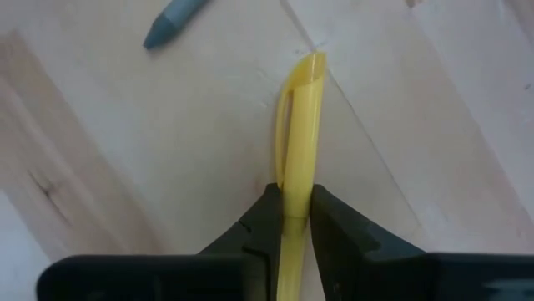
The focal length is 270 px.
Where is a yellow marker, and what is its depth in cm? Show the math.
Pixel: (295, 171)
Edge pixels: (276, 174), (313, 178)
Apparent span = √((313 − 276)² + (178 − 174)²) = 37 px
Physical span ≈ 1.3 cm
Distance = focal length × physical span / apparent span = 270 × 1.3 / 37 = 9.5 cm
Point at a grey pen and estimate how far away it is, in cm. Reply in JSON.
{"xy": [169, 23], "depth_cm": 8.6}
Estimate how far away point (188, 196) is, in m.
0.09
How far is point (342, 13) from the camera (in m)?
0.09
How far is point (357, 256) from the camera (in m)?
0.06
